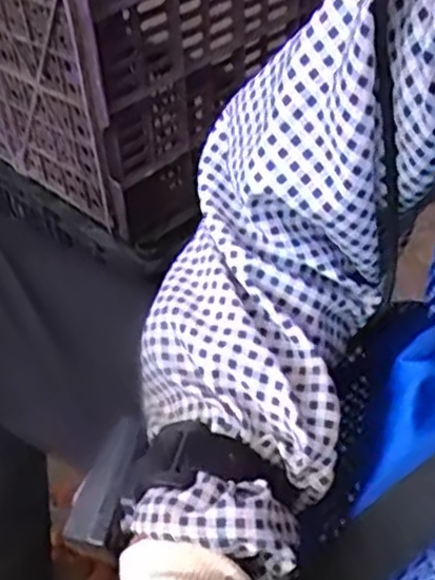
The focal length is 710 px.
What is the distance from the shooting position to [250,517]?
0.30 meters

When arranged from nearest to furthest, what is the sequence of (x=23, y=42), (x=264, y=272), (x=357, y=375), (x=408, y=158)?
(x=408, y=158), (x=264, y=272), (x=357, y=375), (x=23, y=42)

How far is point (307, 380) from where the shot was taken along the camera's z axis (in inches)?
13.35

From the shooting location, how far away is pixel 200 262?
386 mm

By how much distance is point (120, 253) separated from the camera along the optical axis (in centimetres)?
69.3

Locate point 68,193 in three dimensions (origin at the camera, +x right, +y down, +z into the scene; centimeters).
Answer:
(-15.8, -10.3, 74.4)

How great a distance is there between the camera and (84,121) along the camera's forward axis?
640mm

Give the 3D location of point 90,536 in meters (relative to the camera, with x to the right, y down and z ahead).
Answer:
(-0.061, 0.118, 0.344)

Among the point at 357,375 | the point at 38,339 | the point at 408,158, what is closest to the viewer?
the point at 408,158

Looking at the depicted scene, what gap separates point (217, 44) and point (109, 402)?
0.37 meters

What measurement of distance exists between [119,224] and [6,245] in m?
0.20

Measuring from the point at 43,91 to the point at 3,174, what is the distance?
0.20 m

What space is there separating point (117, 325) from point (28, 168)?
307 millimetres

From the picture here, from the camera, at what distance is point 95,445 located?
537mm

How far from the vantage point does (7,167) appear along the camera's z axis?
2.728ft

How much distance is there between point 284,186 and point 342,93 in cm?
5.2

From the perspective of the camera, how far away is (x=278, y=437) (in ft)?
1.11

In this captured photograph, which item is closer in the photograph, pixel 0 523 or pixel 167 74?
pixel 0 523

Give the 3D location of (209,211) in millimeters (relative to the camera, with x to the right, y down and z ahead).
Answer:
(-5, -43, 384)

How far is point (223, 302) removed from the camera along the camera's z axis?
356 mm

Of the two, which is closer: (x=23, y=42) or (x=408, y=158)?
(x=408, y=158)

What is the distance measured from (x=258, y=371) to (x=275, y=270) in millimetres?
53

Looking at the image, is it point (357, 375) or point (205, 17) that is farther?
point (205, 17)
